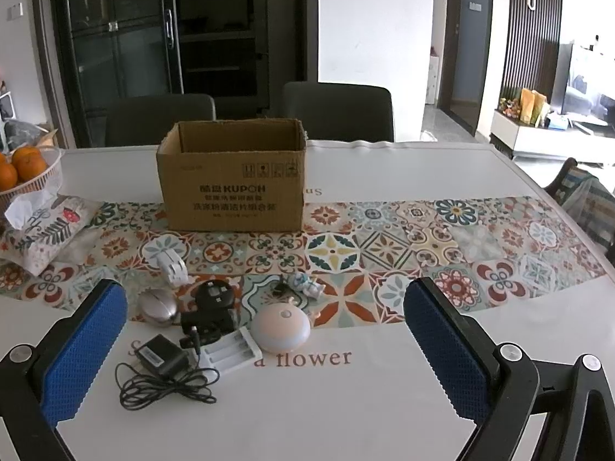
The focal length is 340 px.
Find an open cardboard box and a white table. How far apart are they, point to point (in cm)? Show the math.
Open cardboard box: at (233, 186), depth ~ 53.2 cm
White table: at (314, 437), depth ~ 27.6 cm
Offset in the image plane ~ 28.0 cm
Depth offset = 53.2 - 27.6 = 25.6 cm
Distance = sqrt(offset in the image plane**2 + depth offset**2) = sqrt(28.0**2 + 25.6**2) = 37.9 cm
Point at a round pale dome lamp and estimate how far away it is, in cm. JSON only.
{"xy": [281, 326], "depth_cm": 37.3}
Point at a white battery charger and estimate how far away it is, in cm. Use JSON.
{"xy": [233, 354], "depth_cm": 36.7}
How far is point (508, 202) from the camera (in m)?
0.617
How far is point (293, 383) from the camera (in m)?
0.337
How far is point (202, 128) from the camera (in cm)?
63.6
